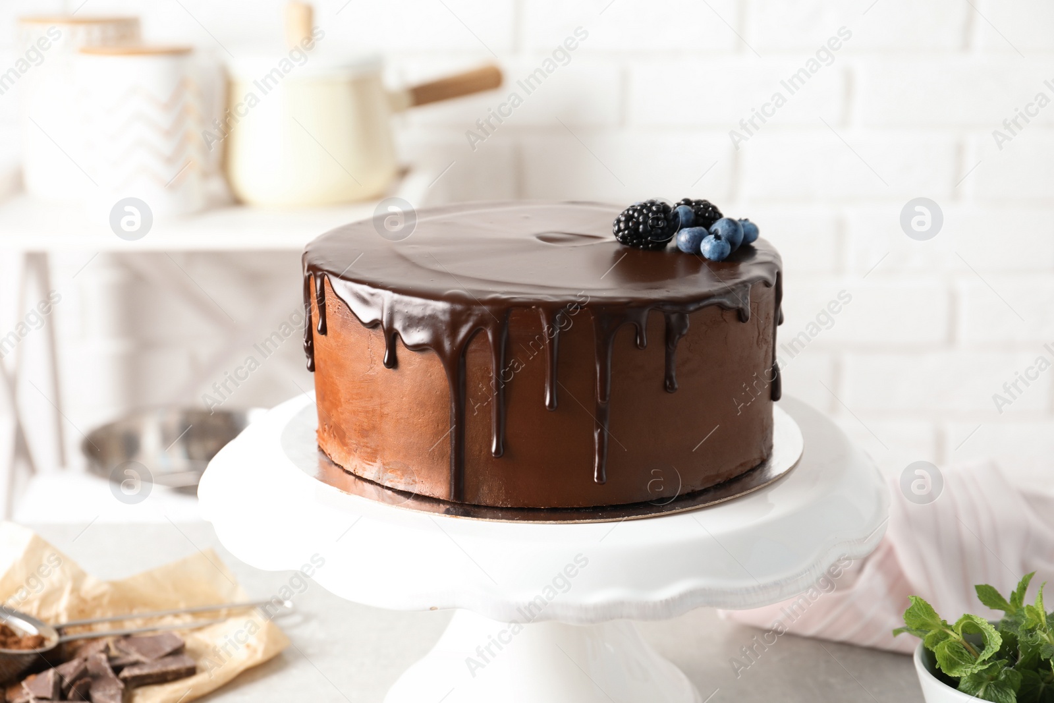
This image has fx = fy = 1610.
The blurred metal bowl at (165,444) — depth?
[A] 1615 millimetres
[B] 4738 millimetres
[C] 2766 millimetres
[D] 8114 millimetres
A
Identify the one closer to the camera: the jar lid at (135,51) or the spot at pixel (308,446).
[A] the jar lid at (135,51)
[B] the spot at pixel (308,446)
B
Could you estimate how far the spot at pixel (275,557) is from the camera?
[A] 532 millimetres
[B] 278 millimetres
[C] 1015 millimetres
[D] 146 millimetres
C
